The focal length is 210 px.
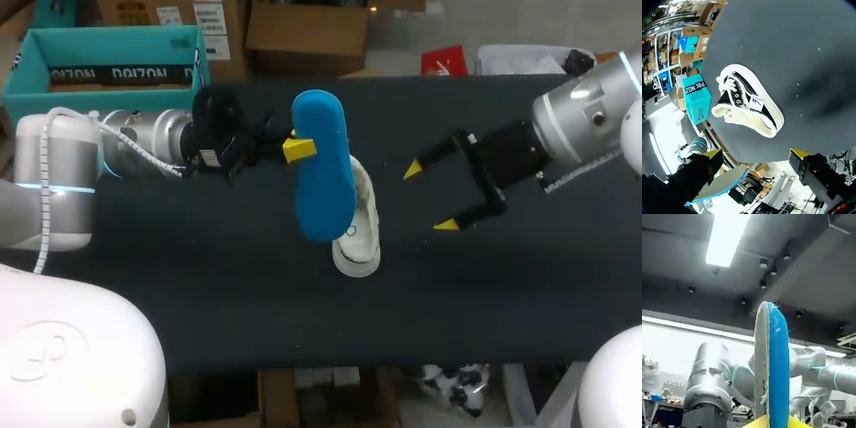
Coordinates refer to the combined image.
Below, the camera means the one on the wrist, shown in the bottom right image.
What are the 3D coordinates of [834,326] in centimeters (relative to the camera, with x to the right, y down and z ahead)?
(234.1, 13.2, 532.0)

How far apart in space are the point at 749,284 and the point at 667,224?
2050 millimetres

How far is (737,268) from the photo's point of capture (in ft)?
12.512

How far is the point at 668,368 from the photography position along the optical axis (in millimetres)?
4407

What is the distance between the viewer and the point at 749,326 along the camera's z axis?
4852 millimetres

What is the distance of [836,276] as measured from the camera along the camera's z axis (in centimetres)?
355.6

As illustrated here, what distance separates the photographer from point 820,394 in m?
1.327

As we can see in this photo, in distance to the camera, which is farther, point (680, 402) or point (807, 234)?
point (680, 402)

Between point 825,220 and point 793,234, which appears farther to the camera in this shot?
point 793,234

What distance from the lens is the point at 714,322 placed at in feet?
15.359

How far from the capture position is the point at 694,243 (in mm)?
3283

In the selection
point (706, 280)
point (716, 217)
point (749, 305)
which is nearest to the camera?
point (716, 217)

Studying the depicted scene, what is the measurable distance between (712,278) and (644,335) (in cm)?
216.8

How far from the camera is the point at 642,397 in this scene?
12.305ft

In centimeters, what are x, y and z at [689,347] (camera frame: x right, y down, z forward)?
(-140.8, 61.2, 469.1)

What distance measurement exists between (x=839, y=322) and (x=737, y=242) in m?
4.121

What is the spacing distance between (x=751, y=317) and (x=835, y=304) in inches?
79.27

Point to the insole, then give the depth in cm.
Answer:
[778, 368], 9.5 cm
